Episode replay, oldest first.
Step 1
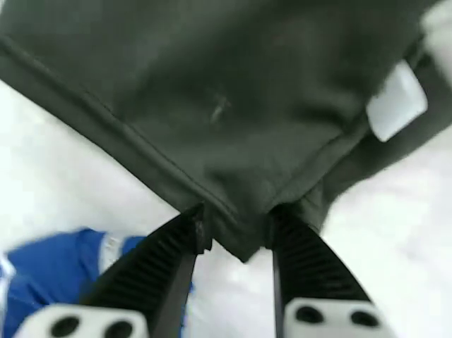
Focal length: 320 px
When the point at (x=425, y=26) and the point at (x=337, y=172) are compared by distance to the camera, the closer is the point at (x=425, y=26).
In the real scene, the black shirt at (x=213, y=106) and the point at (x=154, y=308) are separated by 0.093 m, point to point.
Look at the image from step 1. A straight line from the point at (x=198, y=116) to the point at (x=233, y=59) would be 0.031 m long.
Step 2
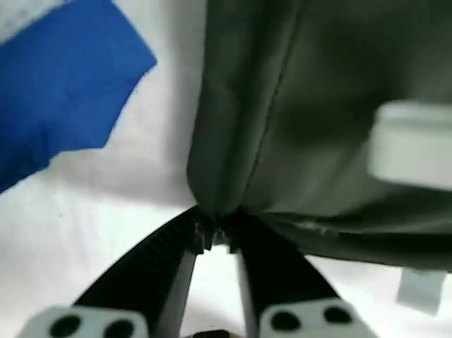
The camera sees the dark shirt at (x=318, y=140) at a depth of 0.107 m.
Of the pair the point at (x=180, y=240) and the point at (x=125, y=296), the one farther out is the point at (x=180, y=240).
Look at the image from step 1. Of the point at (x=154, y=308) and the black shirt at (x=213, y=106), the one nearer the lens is the point at (x=154, y=308).
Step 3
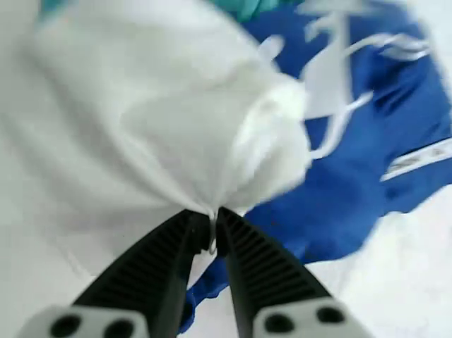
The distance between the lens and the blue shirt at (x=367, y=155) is 0.137 m.
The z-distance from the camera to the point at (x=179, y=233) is 0.119 m.
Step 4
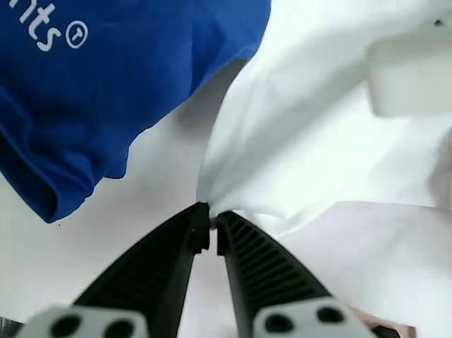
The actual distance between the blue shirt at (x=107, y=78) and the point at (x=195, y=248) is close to 0.084 m.
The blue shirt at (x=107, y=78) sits 0.142 m from the camera.
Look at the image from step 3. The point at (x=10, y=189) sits 0.217 m from the camera.
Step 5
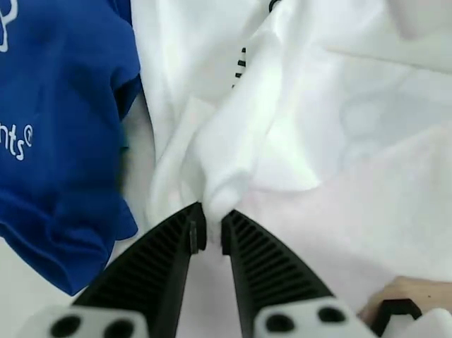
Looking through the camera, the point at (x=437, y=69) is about 0.146 m away.
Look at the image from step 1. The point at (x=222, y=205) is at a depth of 0.155 m.
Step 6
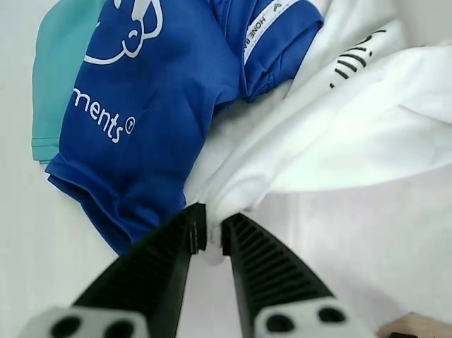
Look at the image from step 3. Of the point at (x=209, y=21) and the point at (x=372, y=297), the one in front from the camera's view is the point at (x=209, y=21).
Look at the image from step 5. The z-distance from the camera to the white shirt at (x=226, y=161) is 0.145 m.
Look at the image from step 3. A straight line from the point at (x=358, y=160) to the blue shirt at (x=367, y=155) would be 0.005 m long.
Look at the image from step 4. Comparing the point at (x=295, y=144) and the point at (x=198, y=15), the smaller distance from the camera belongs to the point at (x=198, y=15).
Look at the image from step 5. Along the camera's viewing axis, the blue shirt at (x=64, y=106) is 0.153 m out.
